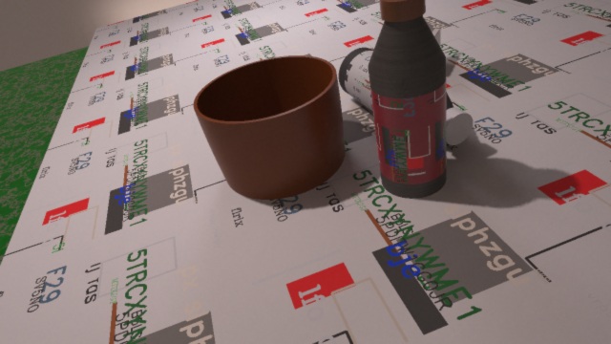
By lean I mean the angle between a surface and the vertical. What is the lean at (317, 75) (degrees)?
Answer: 1 degree
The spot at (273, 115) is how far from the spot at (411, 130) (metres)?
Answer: 0.199 m
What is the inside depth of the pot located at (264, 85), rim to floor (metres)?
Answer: 0.075 m
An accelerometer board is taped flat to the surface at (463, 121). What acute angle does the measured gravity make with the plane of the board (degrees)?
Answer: 0 degrees
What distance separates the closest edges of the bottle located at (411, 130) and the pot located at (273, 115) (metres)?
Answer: 0.039 m
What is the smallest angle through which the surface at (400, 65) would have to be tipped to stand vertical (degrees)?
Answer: 25 degrees
